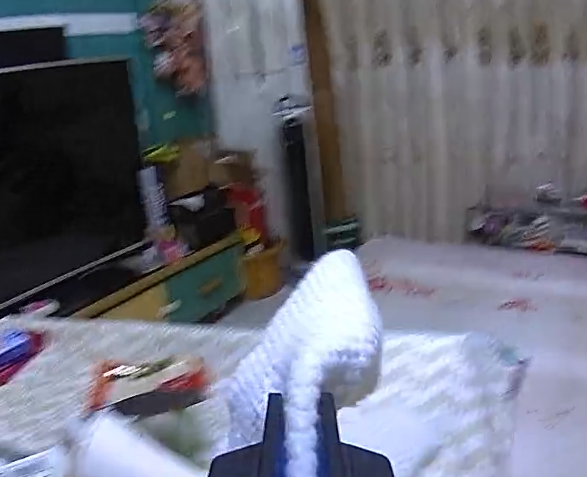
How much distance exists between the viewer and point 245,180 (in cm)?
254.8

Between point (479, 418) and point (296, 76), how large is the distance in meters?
2.502

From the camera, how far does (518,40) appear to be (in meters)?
2.435

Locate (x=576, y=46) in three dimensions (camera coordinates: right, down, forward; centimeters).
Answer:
(147.1, -104.0, 227.3)

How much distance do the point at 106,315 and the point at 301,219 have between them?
121.4 cm

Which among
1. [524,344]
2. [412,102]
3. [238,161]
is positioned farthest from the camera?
[412,102]

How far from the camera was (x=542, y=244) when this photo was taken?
2.309 m

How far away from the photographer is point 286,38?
8.569ft

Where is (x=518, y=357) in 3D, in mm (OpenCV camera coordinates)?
(252, 129, 523)

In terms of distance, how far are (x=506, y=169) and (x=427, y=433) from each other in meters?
2.600

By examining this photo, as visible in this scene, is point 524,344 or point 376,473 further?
point 524,344

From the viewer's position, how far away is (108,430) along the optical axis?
30.3 centimetres

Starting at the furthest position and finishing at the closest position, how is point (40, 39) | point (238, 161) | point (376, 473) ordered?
point (238, 161) → point (40, 39) → point (376, 473)

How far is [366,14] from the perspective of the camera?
2745 mm

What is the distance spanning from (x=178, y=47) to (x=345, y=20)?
39.59 inches

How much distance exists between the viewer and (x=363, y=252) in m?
2.609

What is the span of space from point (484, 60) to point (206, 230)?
172.6cm

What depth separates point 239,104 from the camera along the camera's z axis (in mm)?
2657

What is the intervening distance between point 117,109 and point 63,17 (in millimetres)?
538

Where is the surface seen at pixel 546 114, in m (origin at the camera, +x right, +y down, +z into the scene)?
(1.361, -0.694, 2.495)

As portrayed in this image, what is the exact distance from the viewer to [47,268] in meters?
1.811

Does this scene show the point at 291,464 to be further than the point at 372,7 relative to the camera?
No
